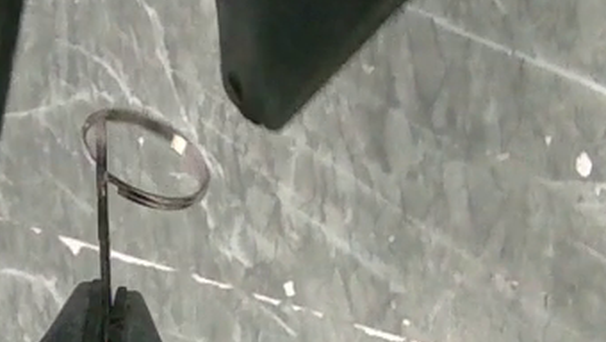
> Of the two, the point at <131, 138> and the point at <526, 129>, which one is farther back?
the point at <131, 138>
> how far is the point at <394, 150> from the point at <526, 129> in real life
2.1 in
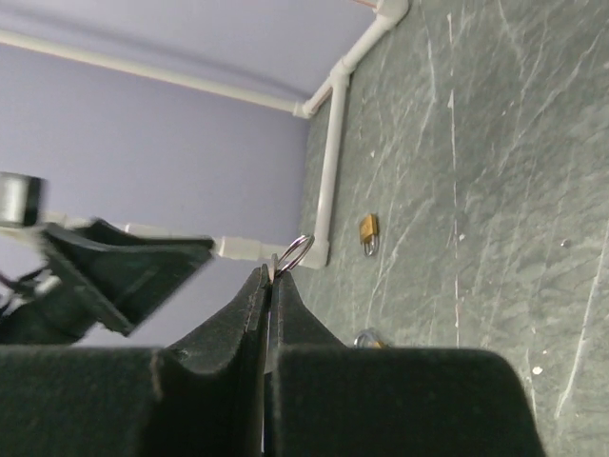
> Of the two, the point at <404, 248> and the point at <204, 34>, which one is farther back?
the point at <204, 34>
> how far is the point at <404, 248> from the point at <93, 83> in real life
29.0 in
